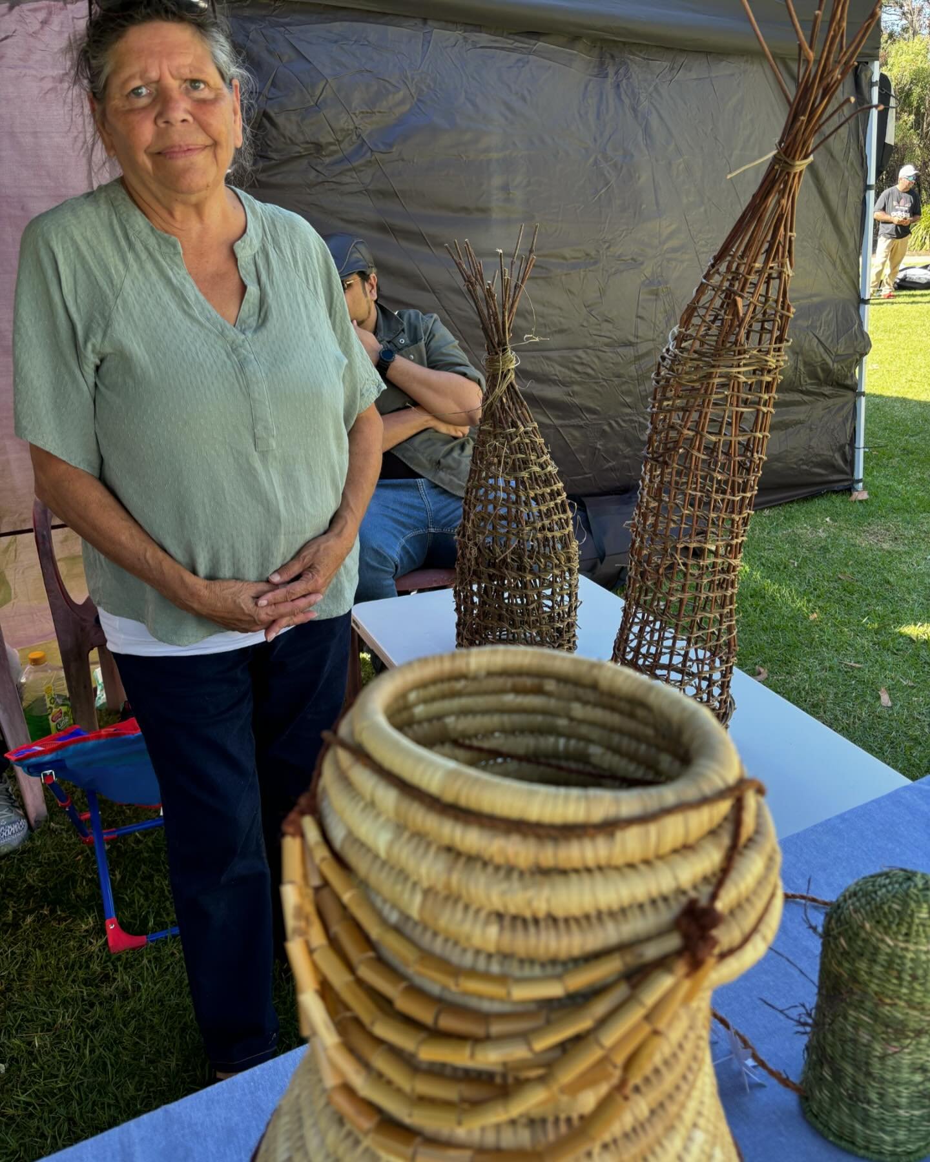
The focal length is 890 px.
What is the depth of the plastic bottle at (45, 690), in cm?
303.1
